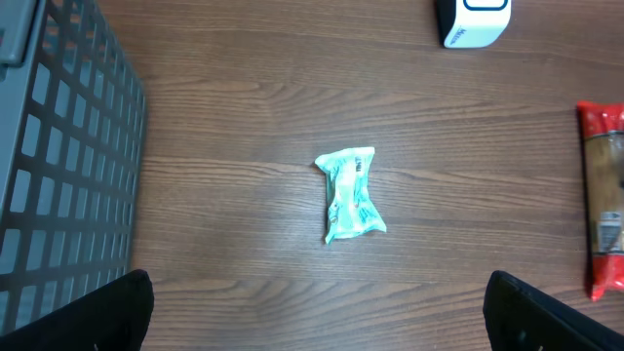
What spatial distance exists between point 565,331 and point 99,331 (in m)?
0.103

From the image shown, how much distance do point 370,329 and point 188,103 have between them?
404 millimetres

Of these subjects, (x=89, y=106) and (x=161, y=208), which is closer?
(x=89, y=106)

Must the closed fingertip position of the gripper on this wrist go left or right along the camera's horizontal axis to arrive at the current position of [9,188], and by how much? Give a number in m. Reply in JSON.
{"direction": "left", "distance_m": 0.176}

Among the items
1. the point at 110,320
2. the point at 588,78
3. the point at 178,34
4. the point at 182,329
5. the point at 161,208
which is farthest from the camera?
the point at 588,78

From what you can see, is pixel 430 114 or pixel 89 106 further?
pixel 430 114

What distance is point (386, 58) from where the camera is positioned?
50.7 centimetres

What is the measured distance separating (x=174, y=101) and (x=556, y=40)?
65.0 centimetres

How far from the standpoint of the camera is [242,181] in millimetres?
442

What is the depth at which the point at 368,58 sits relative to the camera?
0.504m

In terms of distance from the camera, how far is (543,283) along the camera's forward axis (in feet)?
1.506

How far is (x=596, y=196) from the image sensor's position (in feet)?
1.618

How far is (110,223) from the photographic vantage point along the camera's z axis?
1.076 feet

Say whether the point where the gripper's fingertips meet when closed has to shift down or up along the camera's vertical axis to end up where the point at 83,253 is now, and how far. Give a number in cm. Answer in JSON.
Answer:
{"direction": "down", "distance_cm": 3.4}

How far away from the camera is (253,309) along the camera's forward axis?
0.410 meters

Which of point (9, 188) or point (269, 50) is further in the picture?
point (269, 50)

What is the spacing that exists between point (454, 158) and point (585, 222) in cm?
22.9

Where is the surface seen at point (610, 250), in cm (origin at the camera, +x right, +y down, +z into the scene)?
(43.4, 10.8, 45.9)

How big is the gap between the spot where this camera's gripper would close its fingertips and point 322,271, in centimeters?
34.7

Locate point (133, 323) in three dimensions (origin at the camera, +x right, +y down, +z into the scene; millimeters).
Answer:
(-51, 41, 87)

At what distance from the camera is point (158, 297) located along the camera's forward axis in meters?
0.401

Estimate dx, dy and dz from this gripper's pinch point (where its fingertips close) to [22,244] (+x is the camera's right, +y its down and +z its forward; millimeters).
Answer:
(-181, 9, 100)

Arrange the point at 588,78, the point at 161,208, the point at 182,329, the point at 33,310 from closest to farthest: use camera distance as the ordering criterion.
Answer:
the point at 33,310 → the point at 182,329 → the point at 161,208 → the point at 588,78

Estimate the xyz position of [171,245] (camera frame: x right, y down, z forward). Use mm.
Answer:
(-189, 91, 415)

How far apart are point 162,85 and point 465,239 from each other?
1.626 feet

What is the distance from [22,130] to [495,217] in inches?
21.17

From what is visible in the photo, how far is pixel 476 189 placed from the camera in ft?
1.567
